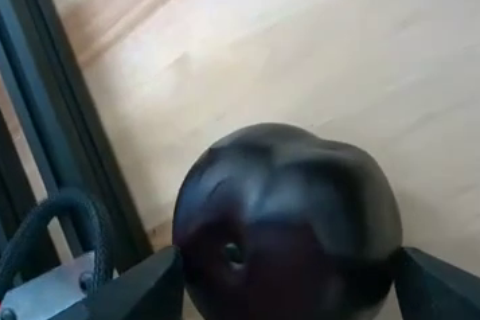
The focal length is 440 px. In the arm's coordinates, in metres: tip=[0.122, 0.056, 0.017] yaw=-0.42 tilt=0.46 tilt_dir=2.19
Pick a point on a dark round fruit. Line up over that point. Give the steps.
Dark round fruit: at (287, 257)
Where the gripper would land: (292, 265)
Offset right in the image ~ 0.005 m
Offset up in the image ~ 0.007 m
Image right, in the arm's axes = (cos(yaw), sin(yaw)) = (cos(-0.42), sin(-0.42)) = (0.913, -0.408)
Image up, in the arm's axes = (-sin(yaw), cos(yaw)) = (0.408, 0.913)
Move = offset right * image right + offset up * image up = 0.005 * (0.913, -0.408) + 0.007 * (0.408, 0.913) = (0.007, 0.004) m
Target = tip + move = (0.122, 0.056) + (0.007, 0.004) = (0.129, 0.060) m
Distance to move = sqrt(0.007**2 + 0.004**2) = 0.008 m
Lined up before the move (within 0.02 m)? 0.008 < 0.02, so yes
